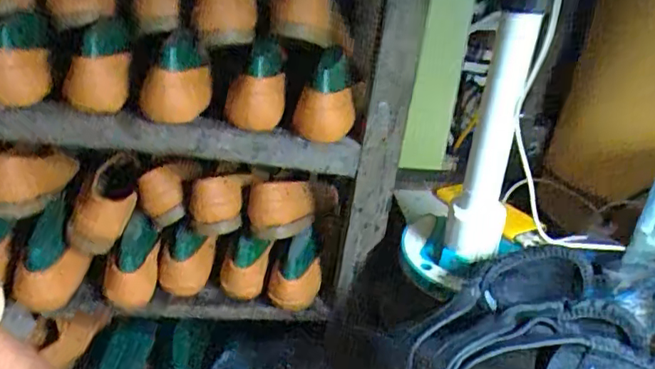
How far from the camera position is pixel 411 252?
70.3 cm

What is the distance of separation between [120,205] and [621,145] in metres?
0.823

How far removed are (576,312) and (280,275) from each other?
40.3cm

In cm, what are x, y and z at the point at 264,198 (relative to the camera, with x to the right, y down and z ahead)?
(-9.1, 2.0, 80.0)

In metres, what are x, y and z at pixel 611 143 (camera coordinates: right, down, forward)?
(0.478, -0.068, 0.936)

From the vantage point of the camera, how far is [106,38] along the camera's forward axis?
634mm

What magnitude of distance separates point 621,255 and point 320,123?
1.281ft

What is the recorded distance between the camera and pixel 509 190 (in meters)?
0.859

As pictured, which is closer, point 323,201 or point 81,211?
point 81,211

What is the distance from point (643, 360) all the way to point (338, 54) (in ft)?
1.758

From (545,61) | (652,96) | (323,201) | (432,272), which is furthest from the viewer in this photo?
(323,201)

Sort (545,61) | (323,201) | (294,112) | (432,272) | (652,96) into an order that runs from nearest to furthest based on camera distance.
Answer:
(545,61), (432,272), (294,112), (652,96), (323,201)

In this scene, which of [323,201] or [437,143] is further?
[323,201]

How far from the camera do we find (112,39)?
2.083 ft

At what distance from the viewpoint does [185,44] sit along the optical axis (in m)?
0.703

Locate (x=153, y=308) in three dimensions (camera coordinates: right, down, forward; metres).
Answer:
(-0.258, 0.184, 0.825)

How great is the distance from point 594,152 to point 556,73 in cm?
26.9

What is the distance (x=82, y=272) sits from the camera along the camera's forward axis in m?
0.804

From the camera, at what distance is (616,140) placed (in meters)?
0.942

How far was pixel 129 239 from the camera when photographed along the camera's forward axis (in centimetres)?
78.2

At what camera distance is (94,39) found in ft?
2.082

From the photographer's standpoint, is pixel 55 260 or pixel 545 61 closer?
pixel 545 61

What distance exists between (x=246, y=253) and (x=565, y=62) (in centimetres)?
50.5
